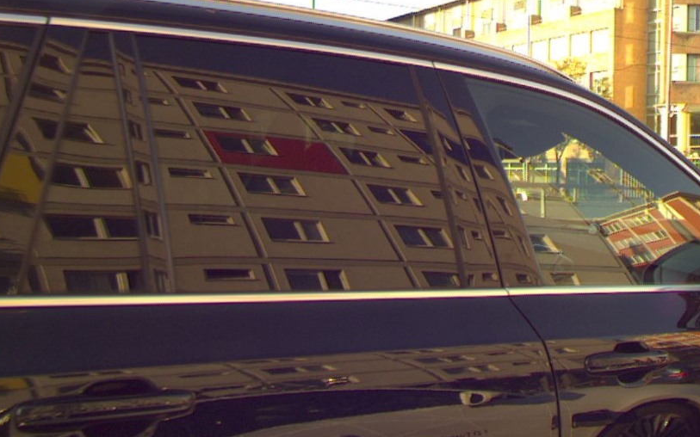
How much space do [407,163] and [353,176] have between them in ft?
0.70

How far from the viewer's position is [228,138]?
1.54 meters

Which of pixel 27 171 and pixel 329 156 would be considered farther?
pixel 329 156

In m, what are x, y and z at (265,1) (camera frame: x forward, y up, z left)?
(1.73, 0.43, 0.18)

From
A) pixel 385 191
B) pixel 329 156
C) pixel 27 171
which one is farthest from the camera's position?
pixel 385 191

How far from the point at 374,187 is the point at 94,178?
58cm

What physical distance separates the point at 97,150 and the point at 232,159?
252 millimetres

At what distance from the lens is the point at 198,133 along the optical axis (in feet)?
4.65

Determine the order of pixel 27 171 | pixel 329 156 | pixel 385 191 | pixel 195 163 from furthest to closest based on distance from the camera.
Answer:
pixel 385 191 > pixel 329 156 > pixel 195 163 > pixel 27 171

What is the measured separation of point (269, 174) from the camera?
155 centimetres

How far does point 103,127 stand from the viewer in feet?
4.61

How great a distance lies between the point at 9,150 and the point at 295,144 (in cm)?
51

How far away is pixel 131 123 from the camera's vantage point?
4.87ft

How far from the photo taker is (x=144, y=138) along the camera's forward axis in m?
1.45

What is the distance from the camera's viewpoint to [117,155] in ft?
4.83

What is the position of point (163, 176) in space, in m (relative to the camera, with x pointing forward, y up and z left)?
(1.47, 0.07, 0.32)

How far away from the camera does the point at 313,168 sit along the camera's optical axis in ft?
5.44

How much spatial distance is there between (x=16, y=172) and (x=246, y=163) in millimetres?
376

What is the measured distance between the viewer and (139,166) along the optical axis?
4.93 feet

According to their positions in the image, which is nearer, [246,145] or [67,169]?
[67,169]

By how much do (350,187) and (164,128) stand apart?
0.36 meters

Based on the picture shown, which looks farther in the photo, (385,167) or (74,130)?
(385,167)

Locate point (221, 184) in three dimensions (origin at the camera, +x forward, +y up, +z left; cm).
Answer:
(154, 6, 23)
